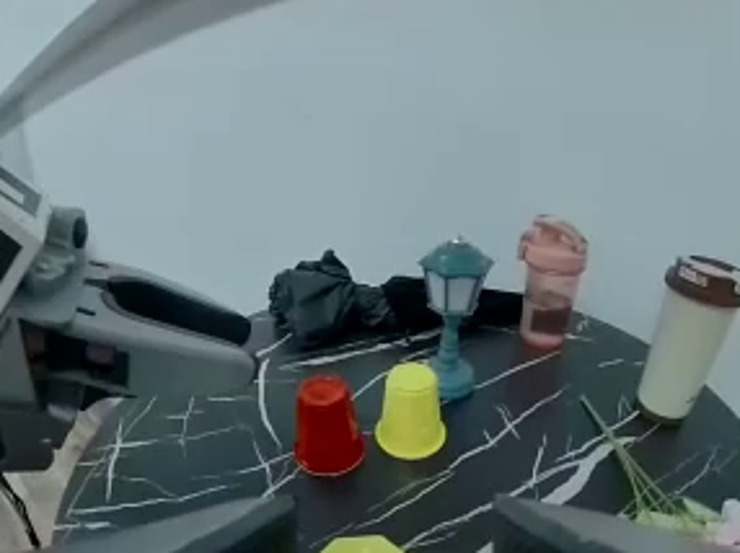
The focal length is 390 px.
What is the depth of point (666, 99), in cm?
48.4
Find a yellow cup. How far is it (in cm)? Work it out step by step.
Location: (410, 430)
Endpoints: (410, 363), (410, 458)
Apparent size = 458 - 363 = 95 px
Physical size ≈ 9.8 cm
Distance from the camera = focal length · physical size / apparent size = 390 · 9.8 / 95 = 40.2 cm
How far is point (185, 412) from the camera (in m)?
0.439
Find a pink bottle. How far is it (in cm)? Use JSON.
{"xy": [555, 251], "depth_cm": 50.7}
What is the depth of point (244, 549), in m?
0.068
